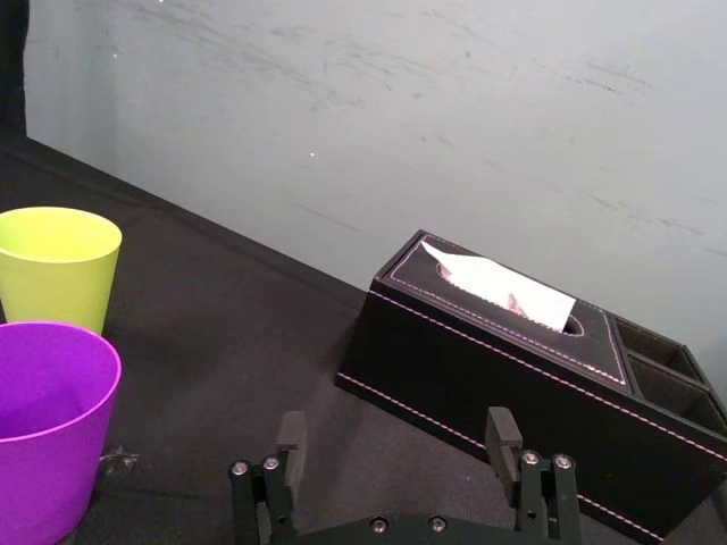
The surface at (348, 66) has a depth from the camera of 646 mm.
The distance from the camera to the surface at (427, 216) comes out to 682 mm.
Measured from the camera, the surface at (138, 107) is 793 mm away.
